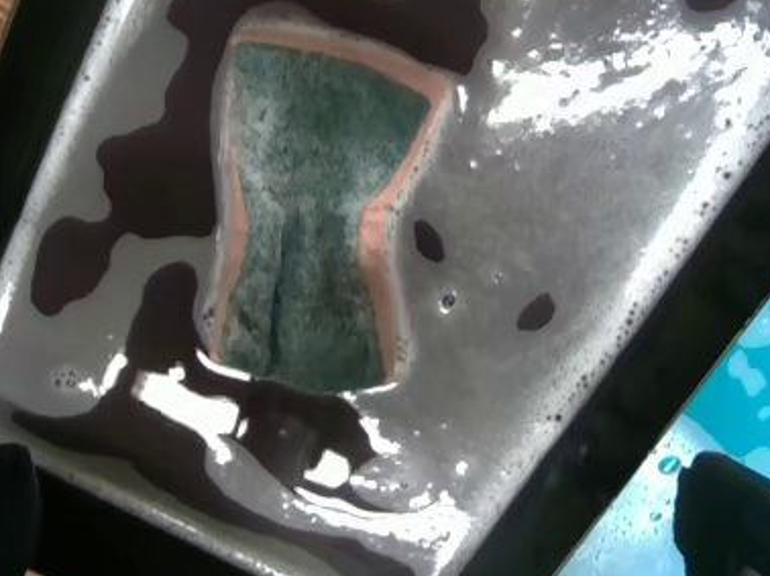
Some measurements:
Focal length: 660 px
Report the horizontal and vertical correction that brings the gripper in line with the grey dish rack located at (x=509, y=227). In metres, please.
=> No grey dish rack in view
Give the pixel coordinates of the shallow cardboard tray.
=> Not in frame
